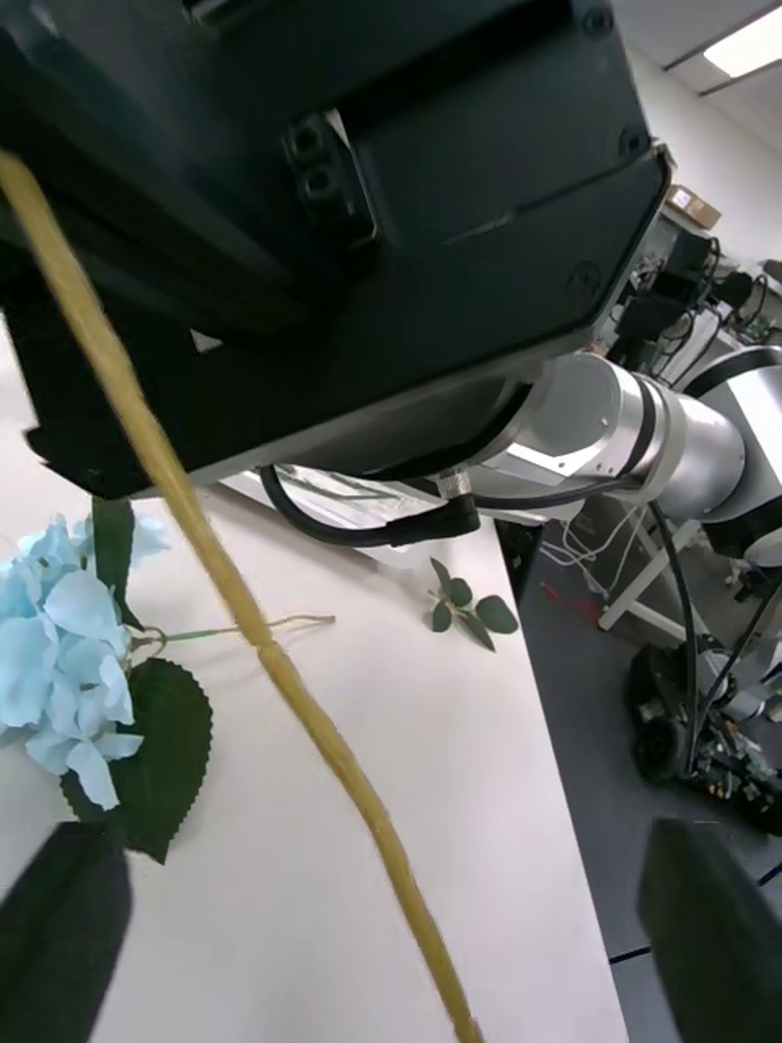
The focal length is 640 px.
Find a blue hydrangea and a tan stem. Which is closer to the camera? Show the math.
Blue hydrangea: at (64, 649), depth ~ 31.9 cm
Tan stem: at (74, 295), depth ~ 6.4 cm
Depths: 6.4 < 31.9
Closer to the camera: tan stem
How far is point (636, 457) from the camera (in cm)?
33.1
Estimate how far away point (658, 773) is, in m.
2.010
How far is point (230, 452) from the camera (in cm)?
10.8
